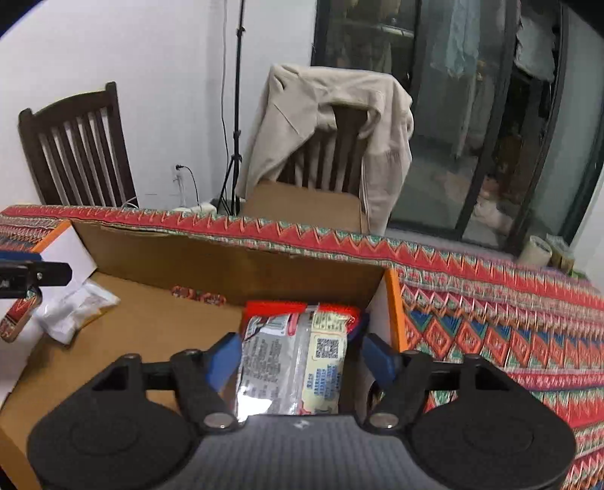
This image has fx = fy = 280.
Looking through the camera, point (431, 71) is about 58.1 in away.
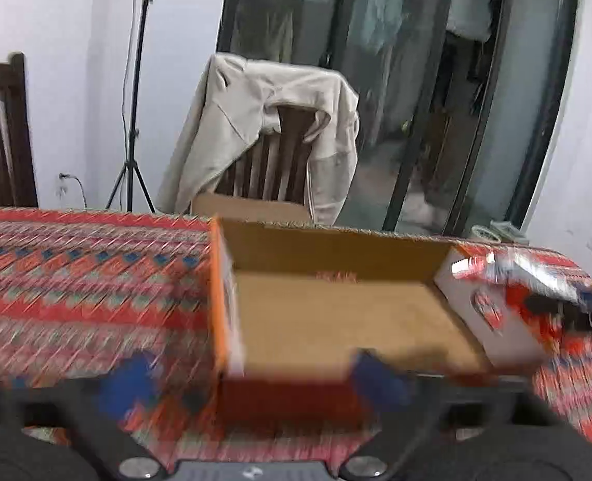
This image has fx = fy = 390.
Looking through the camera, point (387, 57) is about 91.8 in away.
